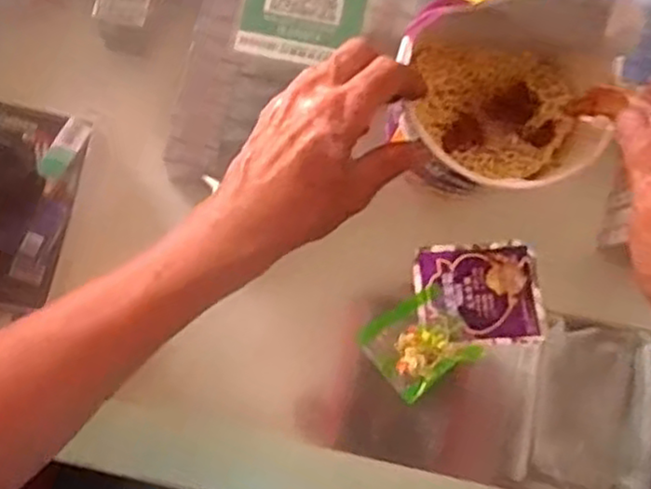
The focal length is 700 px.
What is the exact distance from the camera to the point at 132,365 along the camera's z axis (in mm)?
378

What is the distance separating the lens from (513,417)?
29.43 inches

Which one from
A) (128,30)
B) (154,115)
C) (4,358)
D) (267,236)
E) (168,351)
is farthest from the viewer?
(154,115)

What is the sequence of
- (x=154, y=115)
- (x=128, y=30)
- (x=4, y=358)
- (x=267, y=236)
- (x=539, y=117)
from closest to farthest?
(x=4, y=358)
(x=267, y=236)
(x=539, y=117)
(x=128, y=30)
(x=154, y=115)

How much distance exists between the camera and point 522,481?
2.416 ft

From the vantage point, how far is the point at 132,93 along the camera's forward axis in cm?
82.0

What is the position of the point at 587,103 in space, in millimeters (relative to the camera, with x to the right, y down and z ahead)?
(142, -78, 415)

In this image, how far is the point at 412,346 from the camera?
53.3 centimetres

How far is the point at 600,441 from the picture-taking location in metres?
0.74

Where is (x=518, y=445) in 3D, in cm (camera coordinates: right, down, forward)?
(18.7, 20.0, 74.3)

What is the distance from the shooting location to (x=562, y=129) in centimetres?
49.8

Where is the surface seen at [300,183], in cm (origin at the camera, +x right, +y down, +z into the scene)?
(-1.5, -3.4, 38.6)

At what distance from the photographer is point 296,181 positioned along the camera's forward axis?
0.39 m

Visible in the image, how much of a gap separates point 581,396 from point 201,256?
0.51 metres

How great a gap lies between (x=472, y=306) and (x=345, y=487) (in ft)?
0.68

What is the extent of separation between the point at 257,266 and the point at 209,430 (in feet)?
1.09

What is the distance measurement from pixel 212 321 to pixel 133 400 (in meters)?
0.10

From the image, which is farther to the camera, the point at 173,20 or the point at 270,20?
the point at 173,20

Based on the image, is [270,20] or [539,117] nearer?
[539,117]

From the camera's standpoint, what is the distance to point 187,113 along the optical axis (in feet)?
2.42

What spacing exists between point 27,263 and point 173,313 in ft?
1.22

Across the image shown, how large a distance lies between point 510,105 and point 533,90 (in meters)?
0.02

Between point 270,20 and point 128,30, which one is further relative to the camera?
point 128,30
